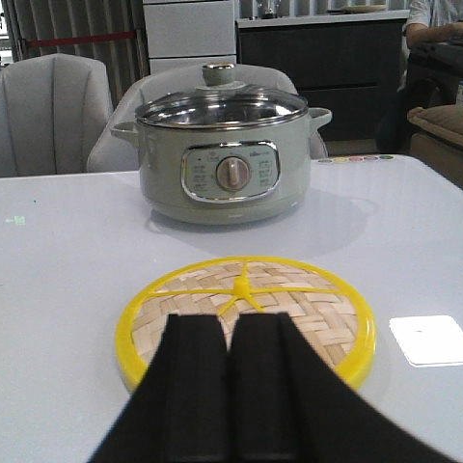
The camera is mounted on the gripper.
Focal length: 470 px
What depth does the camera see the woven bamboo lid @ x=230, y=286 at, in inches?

16.8 in.

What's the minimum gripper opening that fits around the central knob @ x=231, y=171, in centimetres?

4.1 cm.

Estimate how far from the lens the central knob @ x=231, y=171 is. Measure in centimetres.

56.3 cm.

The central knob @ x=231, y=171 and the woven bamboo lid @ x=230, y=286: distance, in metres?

0.181 m.

